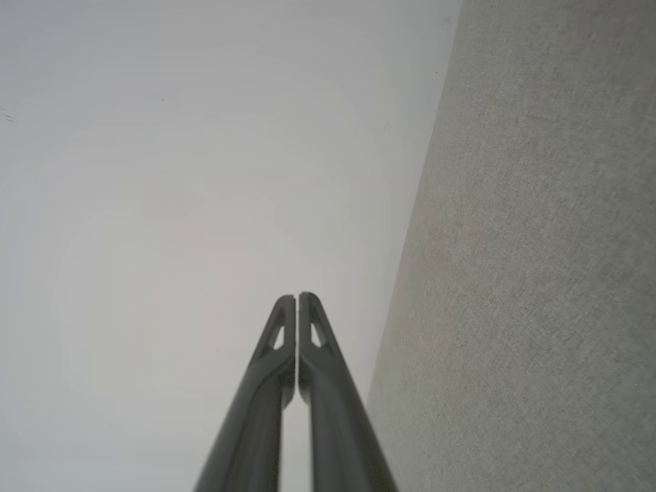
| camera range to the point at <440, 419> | 0.308 m. |
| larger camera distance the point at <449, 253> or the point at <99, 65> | The point at <99, 65>. |
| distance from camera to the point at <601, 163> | 0.165 m. |
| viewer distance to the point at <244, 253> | 0.556 m. |
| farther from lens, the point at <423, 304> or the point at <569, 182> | The point at <423, 304>. |
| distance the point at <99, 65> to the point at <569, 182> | 0.542 m. |
